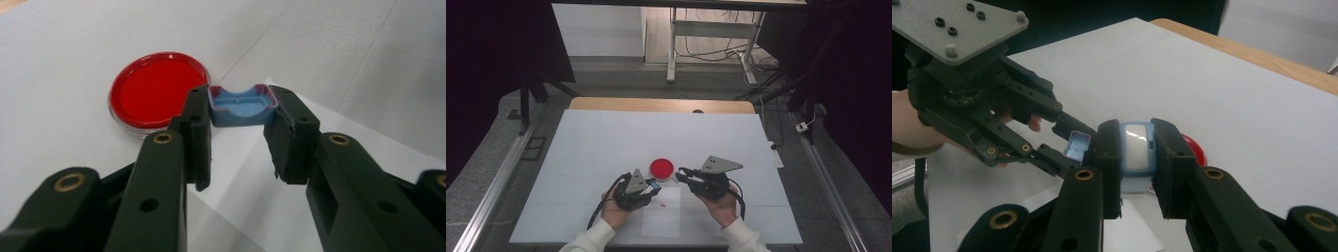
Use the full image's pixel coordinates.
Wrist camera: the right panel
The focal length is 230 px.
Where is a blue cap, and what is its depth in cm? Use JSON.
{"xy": [1077, 145], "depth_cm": 18.2}
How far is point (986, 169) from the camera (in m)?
0.261
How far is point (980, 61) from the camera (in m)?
0.141
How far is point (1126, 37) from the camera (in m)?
0.501
